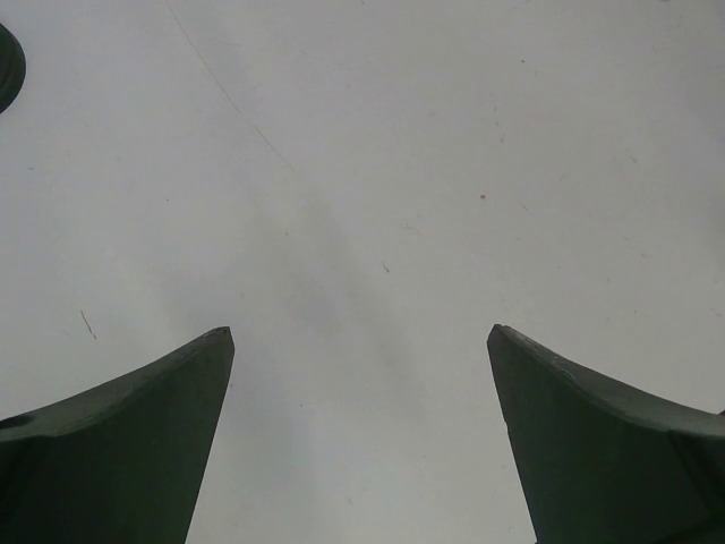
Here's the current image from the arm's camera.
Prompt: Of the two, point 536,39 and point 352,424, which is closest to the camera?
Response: point 352,424

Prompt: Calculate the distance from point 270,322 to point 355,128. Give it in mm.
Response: 183

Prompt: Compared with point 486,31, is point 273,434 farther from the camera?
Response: no

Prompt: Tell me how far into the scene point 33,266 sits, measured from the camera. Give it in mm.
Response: 356

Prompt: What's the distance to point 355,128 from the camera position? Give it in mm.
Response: 390

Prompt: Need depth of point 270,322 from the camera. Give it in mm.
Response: 354

